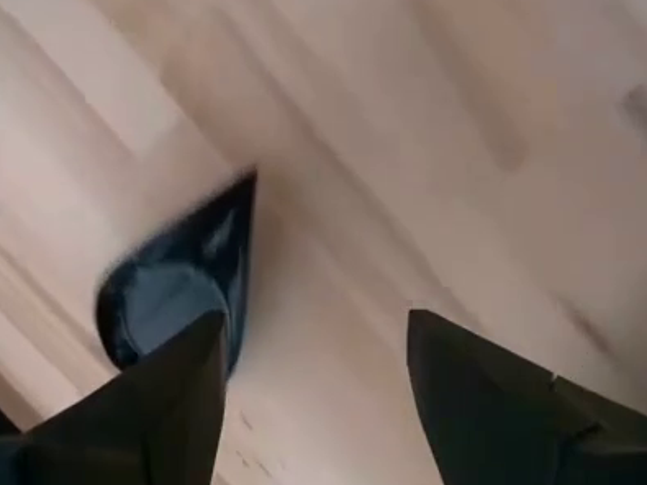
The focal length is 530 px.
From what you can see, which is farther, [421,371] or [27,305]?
[27,305]

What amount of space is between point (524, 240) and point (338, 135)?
0.055m

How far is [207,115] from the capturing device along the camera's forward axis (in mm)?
147

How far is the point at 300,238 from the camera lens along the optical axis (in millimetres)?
154

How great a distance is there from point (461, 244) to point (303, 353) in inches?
2.32

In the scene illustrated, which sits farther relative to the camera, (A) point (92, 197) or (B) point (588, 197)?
(A) point (92, 197)

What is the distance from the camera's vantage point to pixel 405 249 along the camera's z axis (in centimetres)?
14.9

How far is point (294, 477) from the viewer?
18.5 centimetres

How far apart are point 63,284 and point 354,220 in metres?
0.106

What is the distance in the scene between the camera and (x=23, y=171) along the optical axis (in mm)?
165

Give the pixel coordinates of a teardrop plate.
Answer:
(174,281)

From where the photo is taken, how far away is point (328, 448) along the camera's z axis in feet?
0.584

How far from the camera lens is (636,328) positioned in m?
0.144

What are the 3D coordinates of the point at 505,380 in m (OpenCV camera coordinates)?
(0.025, 0.019, 0.076)

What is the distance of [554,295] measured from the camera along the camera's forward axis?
0.145 metres

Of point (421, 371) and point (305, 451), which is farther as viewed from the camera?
point (305, 451)

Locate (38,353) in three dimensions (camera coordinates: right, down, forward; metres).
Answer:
(-0.109, 0.042, 0.191)
